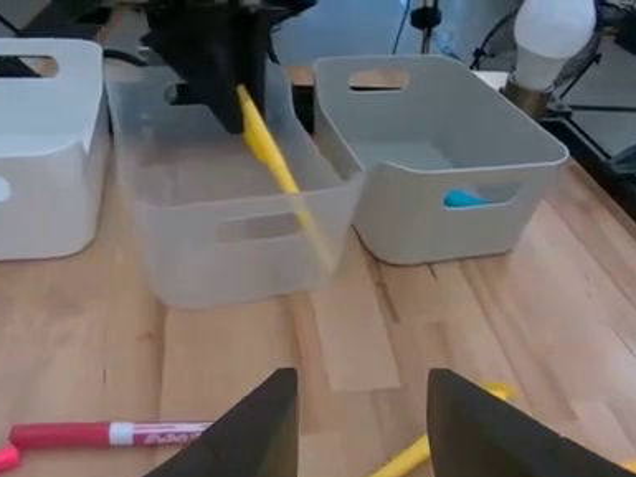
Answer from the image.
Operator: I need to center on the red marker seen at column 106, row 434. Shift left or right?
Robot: That's left.
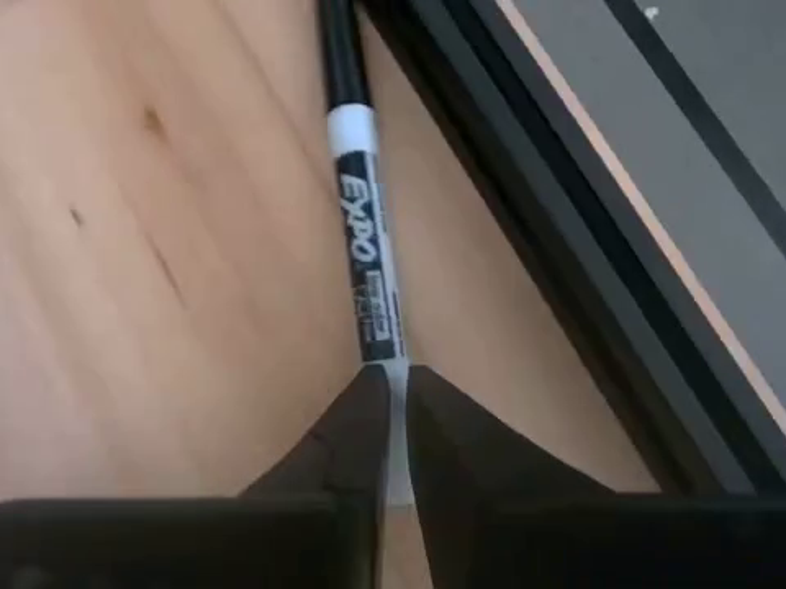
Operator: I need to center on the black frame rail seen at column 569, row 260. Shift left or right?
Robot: That's right.
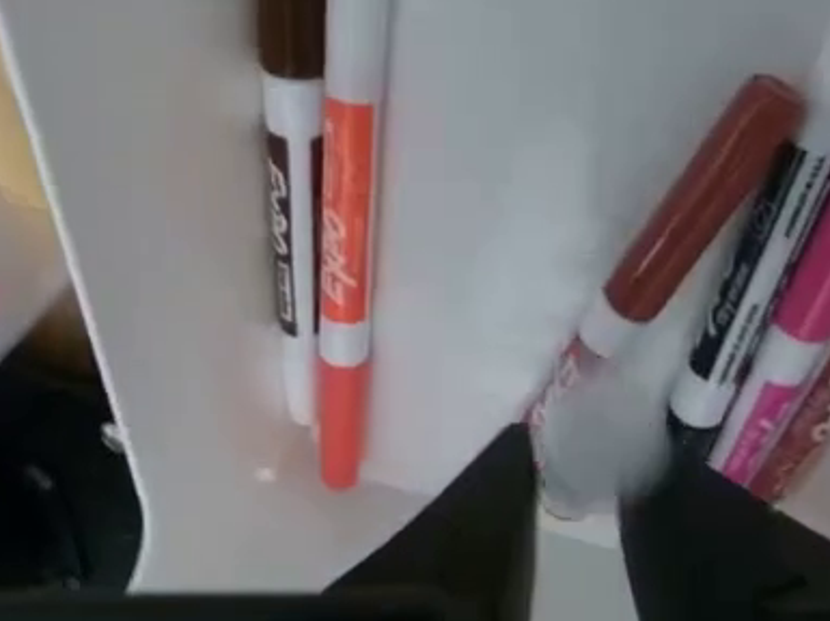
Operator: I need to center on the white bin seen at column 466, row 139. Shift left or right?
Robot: That's left.
